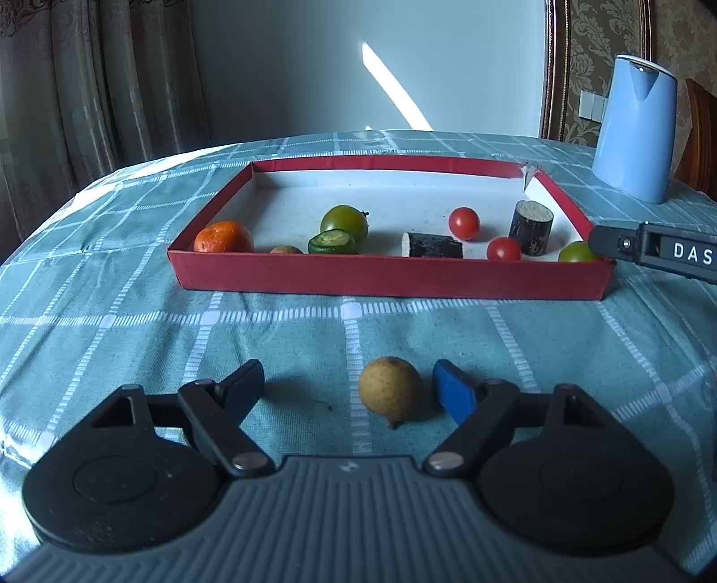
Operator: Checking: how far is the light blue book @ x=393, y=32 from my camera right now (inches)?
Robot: Not found.
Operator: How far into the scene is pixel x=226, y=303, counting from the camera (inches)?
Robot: Approximately 8.3 inches.
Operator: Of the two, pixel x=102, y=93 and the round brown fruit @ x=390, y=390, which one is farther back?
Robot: Pixel x=102, y=93.
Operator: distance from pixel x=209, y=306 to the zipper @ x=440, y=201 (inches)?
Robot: Not in the image.
